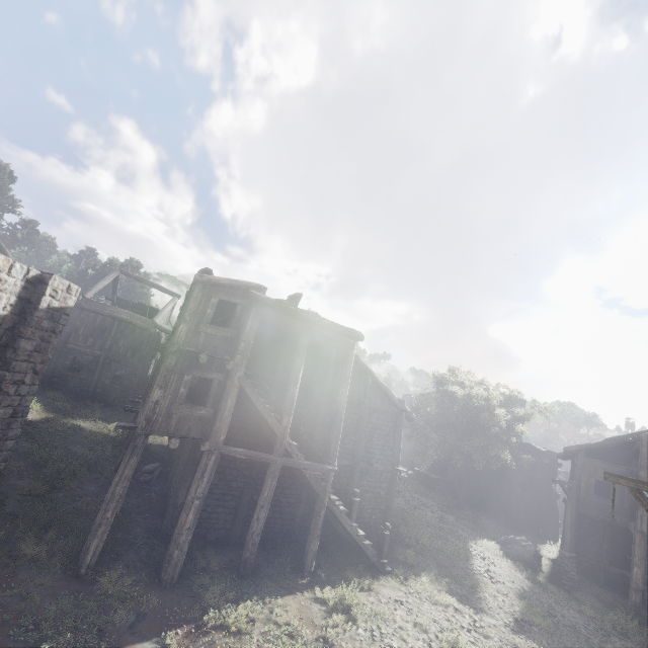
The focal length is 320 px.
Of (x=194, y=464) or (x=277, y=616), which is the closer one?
(x=277, y=616)

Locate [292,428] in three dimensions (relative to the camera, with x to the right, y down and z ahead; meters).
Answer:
(-1.43, 4.70, 14.53)

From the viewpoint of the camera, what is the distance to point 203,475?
1055 cm

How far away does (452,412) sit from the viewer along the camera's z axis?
25.9 metres

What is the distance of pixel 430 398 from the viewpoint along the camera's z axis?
26.3m

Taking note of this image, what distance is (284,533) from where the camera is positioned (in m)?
13.8

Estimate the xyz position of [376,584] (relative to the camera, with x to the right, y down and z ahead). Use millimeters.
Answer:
(1979, 9895, 12297)

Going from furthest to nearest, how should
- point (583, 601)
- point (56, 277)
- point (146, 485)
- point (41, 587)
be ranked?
point (583, 601) → point (146, 485) → point (56, 277) → point (41, 587)

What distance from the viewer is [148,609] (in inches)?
343

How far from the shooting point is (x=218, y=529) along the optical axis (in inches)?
497

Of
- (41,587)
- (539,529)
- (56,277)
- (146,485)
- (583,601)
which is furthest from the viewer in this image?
(539,529)

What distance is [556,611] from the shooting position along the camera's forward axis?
1385 centimetres

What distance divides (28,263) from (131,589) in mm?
67215

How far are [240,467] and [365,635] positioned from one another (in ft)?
22.3

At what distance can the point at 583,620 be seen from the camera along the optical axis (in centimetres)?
1373

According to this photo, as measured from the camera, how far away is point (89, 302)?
21406mm

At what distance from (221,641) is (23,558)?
5.94 m

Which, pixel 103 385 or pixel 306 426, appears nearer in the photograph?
pixel 306 426

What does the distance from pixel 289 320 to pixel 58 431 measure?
13336 mm

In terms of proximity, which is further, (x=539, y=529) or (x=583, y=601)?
(x=539, y=529)

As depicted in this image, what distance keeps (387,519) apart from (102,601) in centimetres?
1207

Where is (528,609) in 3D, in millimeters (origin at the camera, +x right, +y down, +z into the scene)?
(8196, 11450, 13016)

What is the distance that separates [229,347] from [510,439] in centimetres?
2693
